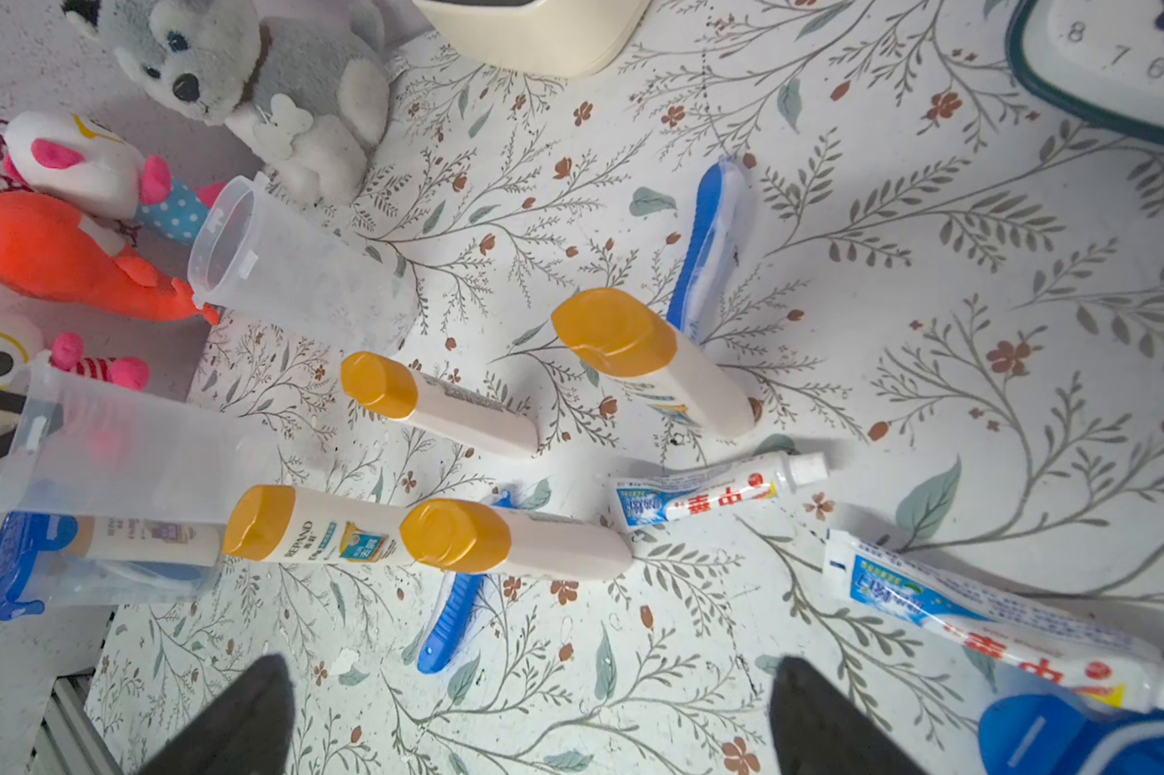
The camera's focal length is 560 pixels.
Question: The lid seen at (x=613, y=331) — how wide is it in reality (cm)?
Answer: Around 2.6 cm across.

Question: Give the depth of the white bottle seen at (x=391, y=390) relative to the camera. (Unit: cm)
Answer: It's roughly 24.9 cm from the lens.

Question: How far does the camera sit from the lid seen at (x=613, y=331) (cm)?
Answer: Approximately 18.2 cm.

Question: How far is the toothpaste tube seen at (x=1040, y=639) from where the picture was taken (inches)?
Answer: It's roughly 7.0 in from the lens.

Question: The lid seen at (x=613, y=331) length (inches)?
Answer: Somewhere around 1.5 in.

